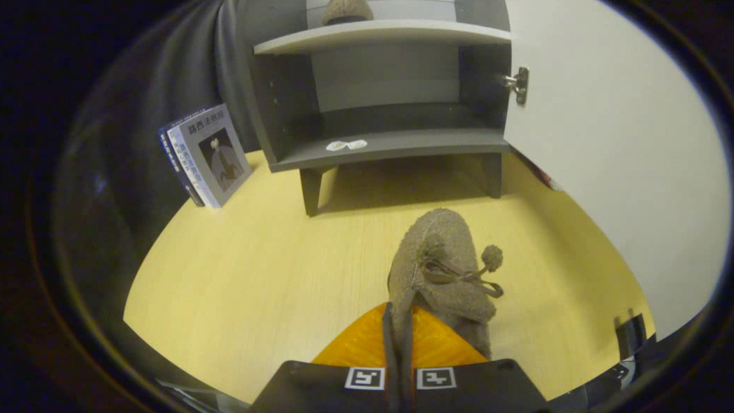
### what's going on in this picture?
a gripper with orange fingers is at a fuzzy brown shoe in front of an open grey cabinet, with books standing off to the left.

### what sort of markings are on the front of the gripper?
black and white square tags

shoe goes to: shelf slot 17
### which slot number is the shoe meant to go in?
slot 17

### Looking at this photo, what's the depth of pixel (x=357, y=336)? I need it in millimeters.
~100 millimeters.

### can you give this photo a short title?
gripper tidying fuzzy shoes

